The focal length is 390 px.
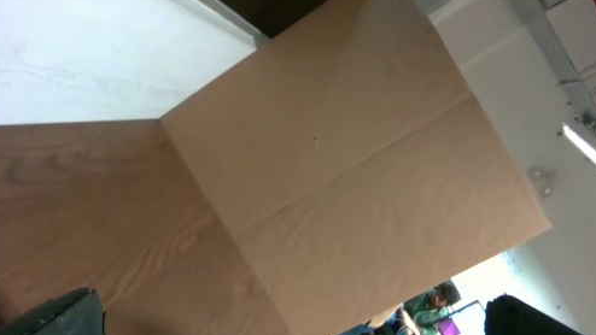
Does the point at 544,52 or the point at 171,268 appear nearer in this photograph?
the point at 171,268

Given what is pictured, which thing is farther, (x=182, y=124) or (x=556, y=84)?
(x=556, y=84)

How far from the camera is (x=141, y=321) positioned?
27.01 inches

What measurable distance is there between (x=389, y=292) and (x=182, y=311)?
1.942 ft

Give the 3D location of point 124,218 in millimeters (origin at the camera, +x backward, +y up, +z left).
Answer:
(-794, -105, 353)

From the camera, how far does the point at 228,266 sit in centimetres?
105.3

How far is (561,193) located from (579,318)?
111.6cm

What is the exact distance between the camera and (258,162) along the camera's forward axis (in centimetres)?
112.1

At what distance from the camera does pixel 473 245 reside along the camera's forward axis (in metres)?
1.050

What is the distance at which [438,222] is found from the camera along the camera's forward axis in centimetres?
106.0

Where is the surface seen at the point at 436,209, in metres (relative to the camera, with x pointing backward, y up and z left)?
(-1.056, -0.113, -0.372)

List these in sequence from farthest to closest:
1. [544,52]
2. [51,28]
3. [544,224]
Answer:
[544,52] → [544,224] → [51,28]

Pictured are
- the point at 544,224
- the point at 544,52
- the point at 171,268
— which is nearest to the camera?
the point at 171,268

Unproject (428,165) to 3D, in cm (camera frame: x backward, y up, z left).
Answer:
(-104.3, 0.5, -34.8)

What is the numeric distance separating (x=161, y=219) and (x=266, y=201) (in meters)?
0.326

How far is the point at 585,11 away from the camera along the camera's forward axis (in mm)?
2741

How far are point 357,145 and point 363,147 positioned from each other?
0.018 m

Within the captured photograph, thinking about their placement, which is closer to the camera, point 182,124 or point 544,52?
point 182,124

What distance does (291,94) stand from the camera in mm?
1077

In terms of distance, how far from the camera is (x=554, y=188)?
321.3cm

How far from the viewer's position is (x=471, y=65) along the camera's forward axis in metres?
3.228

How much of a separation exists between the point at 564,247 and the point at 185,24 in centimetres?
364.6

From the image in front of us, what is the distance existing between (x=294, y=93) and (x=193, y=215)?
1.396 feet
